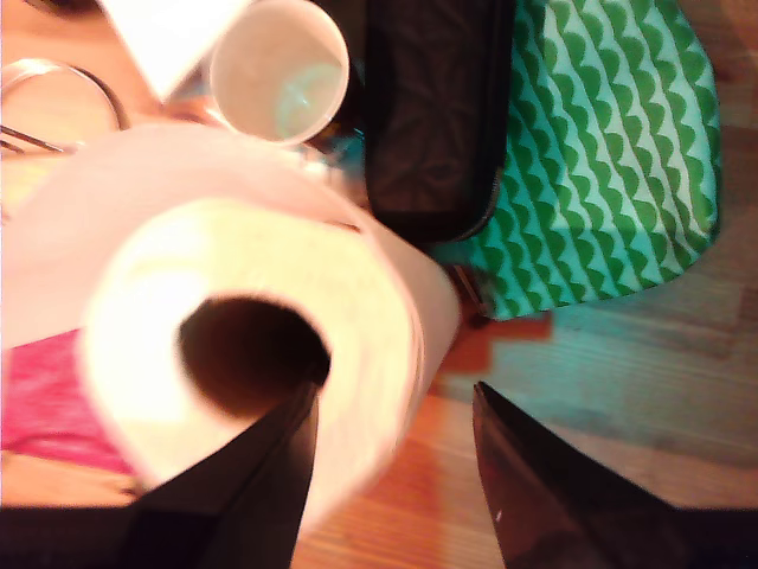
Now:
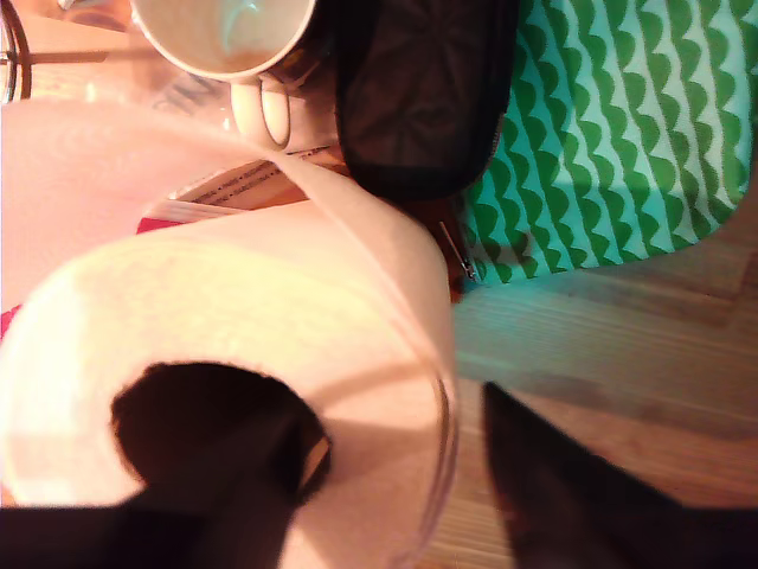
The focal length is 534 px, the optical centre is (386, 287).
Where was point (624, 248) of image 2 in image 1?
[619, 281]
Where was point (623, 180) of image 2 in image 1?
[612, 222]
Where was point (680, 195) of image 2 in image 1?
[662, 231]
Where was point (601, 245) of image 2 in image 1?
[597, 280]
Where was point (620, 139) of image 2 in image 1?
[606, 188]
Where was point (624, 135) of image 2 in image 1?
[610, 184]
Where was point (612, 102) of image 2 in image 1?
[597, 158]
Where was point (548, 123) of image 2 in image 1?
[544, 179]
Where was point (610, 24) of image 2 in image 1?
[589, 95]
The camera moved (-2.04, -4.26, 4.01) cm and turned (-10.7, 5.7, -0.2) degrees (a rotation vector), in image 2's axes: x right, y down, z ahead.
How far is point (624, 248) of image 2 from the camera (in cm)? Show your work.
Same point in image 1: (619, 281)
Lens distortion: small
With the camera's turn undone = (619, 281) rotated by (10.7, -5.7, 0.2) degrees = (562, 183)
Parallax in y = 183 - 248 = -65 px
Pixels from centre = 183 - 287 = -104 px
Depth = (focal length * move down - pixels from centre * move ahead) / parallax = (534 * (-4.26) - (-104) * 4.01) / (-65) = (-2274.84 - (-417.04)) / (-65) = -1857.8 / (-65) = 28.6 cm
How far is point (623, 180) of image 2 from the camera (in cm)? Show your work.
Same point in image 1: (612, 222)
Lens distortion: small
With the camera's turn undone = (612, 222) rotated by (10.7, -5.7, 0.2) degrees = (560, 122)
Parallax in x = 560 - 623 = -63 px
Pixels from centre = 560 - 386 = 174 px
Depth = (focal length * move right - pixels from centre * move ahead) / parallax = (534 * (-2.04) - 174 * 4.01) / (-63) = (-1089.36 - 697.74) / (-63) = -1787.1 / (-63) = 28.4 cm
